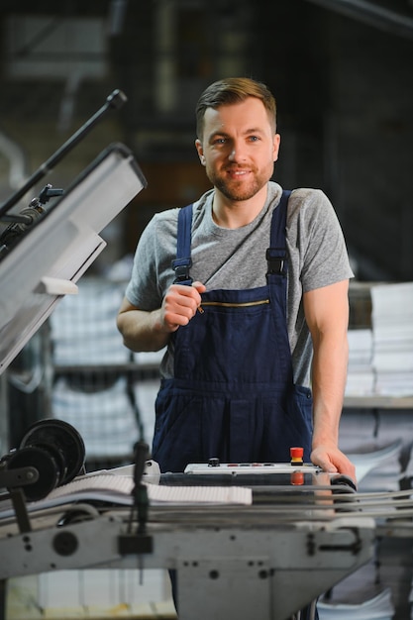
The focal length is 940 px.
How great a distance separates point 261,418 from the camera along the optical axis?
7.12 feet

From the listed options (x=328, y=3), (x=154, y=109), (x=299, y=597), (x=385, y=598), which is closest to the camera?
(x=299, y=597)

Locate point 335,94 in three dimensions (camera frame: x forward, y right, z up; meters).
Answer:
(10.88, 1.49, 2.50)

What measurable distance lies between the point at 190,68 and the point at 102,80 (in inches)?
50.1

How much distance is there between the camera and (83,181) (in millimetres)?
1434

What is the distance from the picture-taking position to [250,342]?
7.22ft

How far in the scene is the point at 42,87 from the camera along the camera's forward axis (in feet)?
41.1

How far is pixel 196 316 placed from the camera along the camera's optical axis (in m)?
2.25

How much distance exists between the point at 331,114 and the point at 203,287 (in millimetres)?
9182

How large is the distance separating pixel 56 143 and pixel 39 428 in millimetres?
11227

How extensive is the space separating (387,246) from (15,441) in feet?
20.9

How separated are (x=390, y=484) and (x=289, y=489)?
1.80m

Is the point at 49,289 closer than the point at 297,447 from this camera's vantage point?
Yes

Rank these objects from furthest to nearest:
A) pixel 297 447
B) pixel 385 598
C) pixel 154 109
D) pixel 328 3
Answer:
pixel 154 109
pixel 328 3
pixel 385 598
pixel 297 447

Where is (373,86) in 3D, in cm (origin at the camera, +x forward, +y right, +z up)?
(1069, 191, 254)

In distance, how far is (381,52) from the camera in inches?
418

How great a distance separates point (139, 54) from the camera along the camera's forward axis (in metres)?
12.3

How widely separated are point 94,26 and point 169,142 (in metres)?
2.06

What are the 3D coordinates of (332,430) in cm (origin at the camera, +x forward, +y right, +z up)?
(207, 28, -27)

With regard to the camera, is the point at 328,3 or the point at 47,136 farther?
the point at 47,136

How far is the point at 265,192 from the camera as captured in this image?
2.30m

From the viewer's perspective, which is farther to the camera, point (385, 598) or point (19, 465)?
point (385, 598)

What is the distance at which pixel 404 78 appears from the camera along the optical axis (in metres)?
10.7
